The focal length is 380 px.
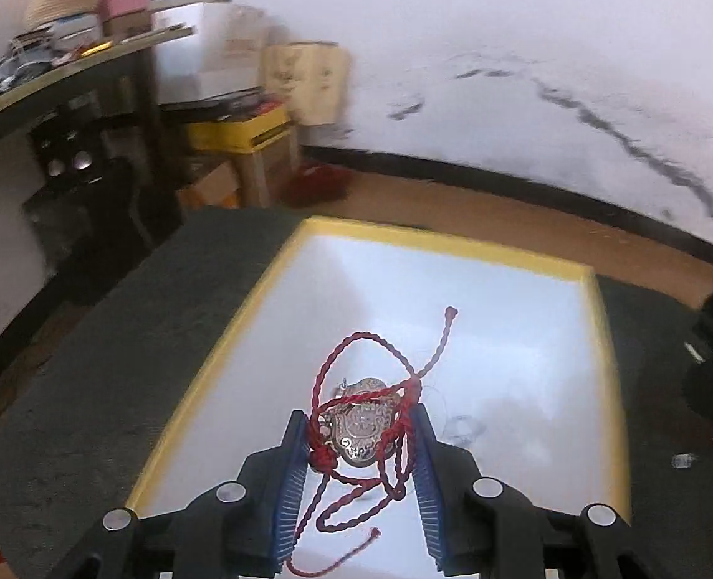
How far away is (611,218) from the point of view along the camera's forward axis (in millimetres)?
1376

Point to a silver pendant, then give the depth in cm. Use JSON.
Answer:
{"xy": [362, 428], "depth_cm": 12.0}

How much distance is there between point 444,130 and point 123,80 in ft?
4.01

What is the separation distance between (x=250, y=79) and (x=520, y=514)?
1.57 meters

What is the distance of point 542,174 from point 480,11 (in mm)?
712

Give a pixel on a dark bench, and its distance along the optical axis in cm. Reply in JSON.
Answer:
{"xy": [103, 368], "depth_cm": 32.9}

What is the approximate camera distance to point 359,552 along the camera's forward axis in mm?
213

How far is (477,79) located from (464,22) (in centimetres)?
23.9

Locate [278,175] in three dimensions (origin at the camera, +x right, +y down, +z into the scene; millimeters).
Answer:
(-295, -440, 1393)

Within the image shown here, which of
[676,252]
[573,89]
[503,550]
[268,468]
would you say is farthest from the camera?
[676,252]

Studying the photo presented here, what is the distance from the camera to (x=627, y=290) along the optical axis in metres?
0.42

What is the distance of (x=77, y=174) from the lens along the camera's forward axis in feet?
2.50

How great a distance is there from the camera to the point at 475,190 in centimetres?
155.9

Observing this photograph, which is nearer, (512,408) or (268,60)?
(512,408)

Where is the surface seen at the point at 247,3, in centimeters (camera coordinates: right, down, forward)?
(-46.8, -127.3, 127.7)

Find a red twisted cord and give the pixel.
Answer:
(384,356)

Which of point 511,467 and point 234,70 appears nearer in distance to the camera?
point 511,467

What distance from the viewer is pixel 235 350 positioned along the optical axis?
0.771ft

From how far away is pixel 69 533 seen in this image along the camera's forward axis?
197 millimetres

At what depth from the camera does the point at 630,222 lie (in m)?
1.35
